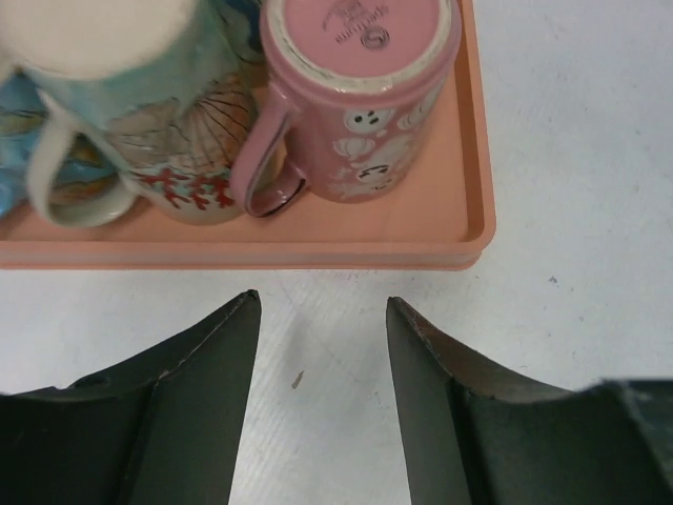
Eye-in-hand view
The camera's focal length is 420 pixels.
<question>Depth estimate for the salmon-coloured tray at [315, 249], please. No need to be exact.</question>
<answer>25 cm</answer>
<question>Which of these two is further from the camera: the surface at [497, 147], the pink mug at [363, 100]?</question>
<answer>The surface at [497, 147]</answer>
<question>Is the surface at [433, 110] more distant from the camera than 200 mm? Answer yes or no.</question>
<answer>Yes</answer>
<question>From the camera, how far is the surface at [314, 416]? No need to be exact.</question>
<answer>26 cm</answer>
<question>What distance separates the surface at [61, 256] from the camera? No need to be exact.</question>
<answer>25 cm</answer>
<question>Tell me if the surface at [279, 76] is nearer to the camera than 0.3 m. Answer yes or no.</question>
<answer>Yes</answer>
